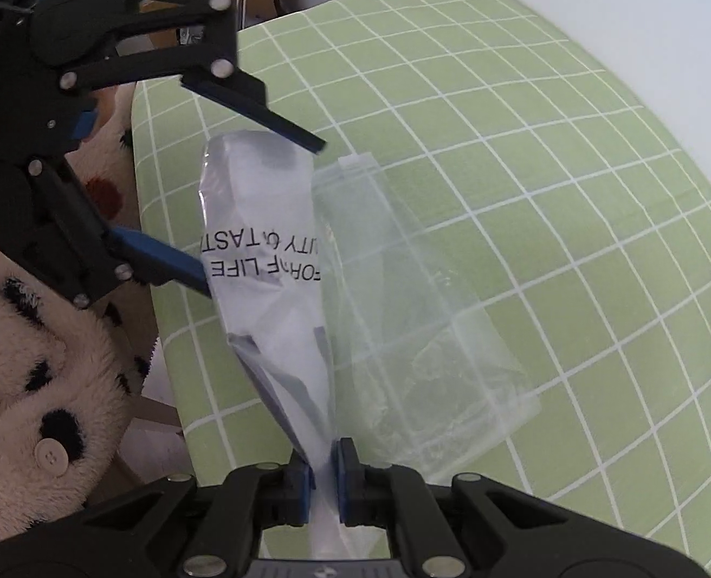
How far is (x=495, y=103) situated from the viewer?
0.934 feet

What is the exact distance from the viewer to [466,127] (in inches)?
10.86

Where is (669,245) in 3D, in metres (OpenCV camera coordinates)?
(0.229, -0.042, 0.228)

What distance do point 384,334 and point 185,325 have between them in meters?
0.123

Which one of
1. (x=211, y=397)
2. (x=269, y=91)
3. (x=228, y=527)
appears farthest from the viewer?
(x=269, y=91)

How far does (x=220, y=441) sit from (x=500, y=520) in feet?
0.595

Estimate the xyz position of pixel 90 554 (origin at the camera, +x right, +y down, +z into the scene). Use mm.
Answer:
(-44, 42, 45)

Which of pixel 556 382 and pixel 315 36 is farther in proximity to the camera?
pixel 315 36

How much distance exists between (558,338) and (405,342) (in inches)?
3.61

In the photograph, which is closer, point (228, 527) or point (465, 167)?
point (228, 527)

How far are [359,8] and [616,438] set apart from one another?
1.459 feet

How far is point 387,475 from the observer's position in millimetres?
90

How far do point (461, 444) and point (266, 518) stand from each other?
0.142m

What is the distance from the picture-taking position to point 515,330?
8.54 inches

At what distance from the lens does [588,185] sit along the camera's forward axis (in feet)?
0.822

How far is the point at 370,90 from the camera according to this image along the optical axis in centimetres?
29.8

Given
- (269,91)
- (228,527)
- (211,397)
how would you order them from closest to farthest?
(228,527) < (211,397) < (269,91)

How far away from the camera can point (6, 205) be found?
12.5cm

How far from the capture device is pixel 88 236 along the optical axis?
14.4 cm

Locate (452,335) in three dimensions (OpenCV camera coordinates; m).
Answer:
(0.054, 0.025, 0.219)

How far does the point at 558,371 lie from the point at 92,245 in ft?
0.804

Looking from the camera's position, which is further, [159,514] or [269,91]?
[269,91]

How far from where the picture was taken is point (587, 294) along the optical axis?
22.1cm
